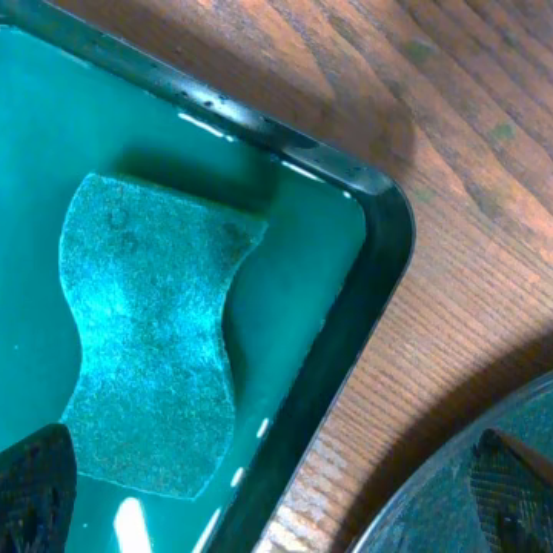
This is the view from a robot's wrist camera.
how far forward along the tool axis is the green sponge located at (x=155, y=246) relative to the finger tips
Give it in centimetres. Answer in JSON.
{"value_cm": 9.3}
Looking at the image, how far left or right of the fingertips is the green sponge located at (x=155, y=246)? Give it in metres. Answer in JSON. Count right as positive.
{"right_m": -0.041}
